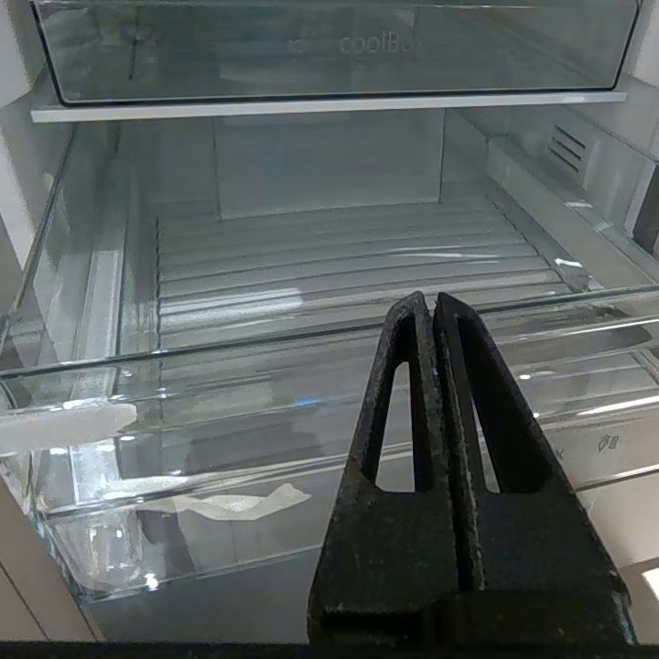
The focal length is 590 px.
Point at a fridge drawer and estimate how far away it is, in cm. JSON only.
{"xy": [145, 51], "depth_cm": 37.8}
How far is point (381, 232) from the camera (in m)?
0.570
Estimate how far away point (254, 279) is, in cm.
52.0
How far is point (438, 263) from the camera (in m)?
0.545
